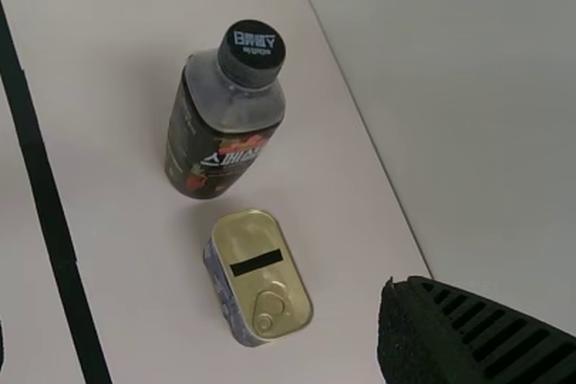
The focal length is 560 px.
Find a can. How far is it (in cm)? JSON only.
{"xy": [259, 286], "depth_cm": 42.0}
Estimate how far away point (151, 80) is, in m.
0.507
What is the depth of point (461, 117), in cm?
44.5
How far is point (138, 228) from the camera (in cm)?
45.7
